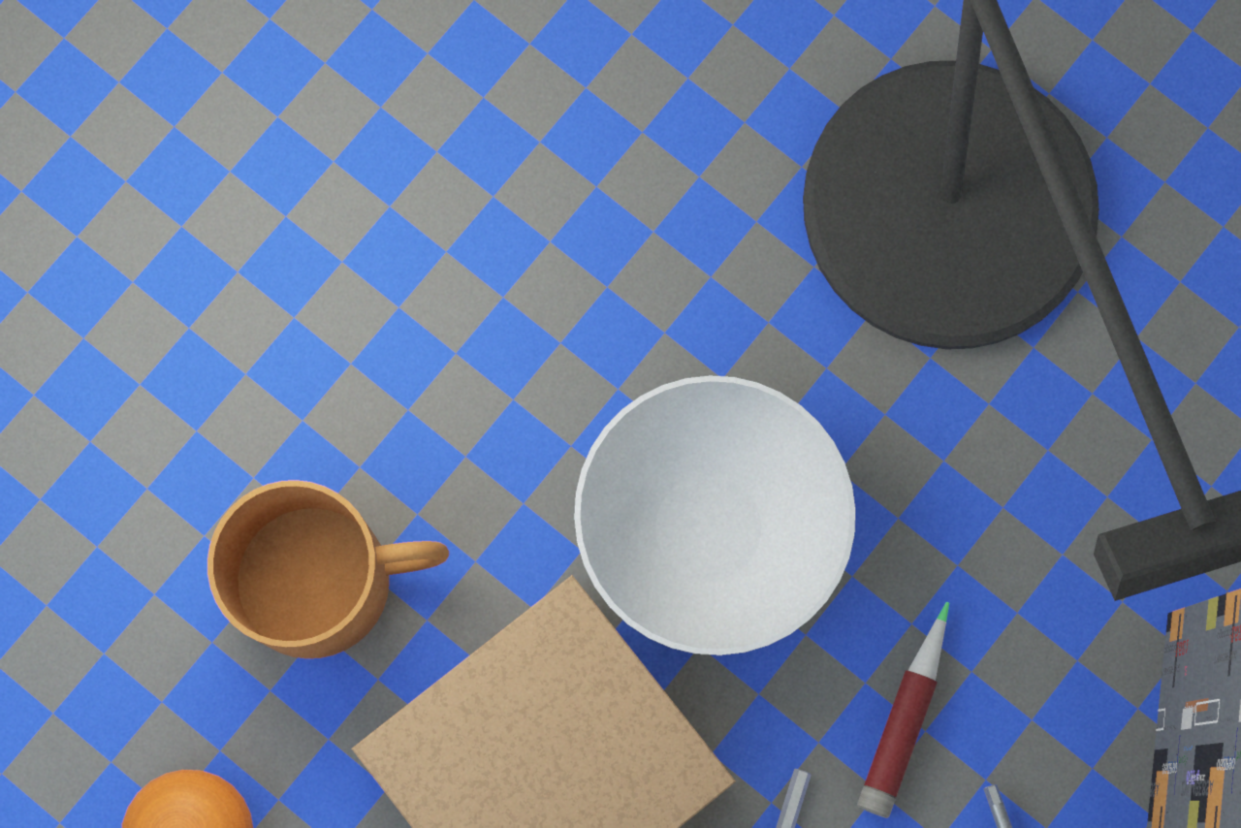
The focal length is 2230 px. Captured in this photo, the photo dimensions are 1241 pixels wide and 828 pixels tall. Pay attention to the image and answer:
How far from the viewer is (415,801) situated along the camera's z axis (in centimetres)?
116.3

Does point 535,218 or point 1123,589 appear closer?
point 1123,589

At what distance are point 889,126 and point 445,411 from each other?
302mm

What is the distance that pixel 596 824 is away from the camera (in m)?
1.163

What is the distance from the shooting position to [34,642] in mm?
1239

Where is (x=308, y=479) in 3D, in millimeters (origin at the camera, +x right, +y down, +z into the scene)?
(-175, 37, 1258)

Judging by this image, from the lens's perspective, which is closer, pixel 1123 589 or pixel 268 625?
pixel 1123 589

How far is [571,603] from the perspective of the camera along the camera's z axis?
118.2cm

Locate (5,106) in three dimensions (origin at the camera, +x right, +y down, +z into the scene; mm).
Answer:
(-356, -178, 1292)

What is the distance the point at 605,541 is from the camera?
4.035ft

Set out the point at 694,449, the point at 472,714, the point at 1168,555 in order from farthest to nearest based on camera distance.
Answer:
the point at 694,449
the point at 472,714
the point at 1168,555

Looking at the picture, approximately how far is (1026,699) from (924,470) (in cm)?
13.9

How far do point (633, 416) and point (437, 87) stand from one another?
0.237m

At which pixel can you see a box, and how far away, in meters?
[546,734], 1.170 meters

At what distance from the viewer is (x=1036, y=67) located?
1.309 metres

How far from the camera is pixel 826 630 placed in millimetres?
1249

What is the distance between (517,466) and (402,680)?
0.135m

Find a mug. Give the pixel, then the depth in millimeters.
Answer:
(305, 568), 1245 millimeters

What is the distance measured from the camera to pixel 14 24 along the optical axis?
1.301 metres
